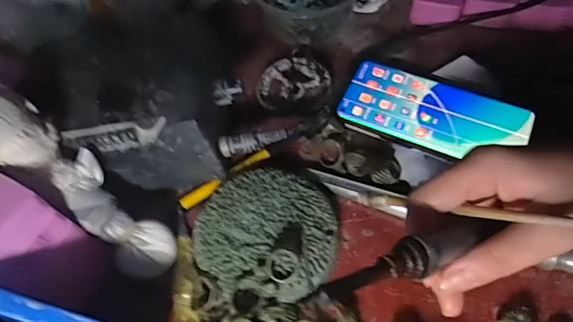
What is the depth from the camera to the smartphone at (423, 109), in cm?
38.2
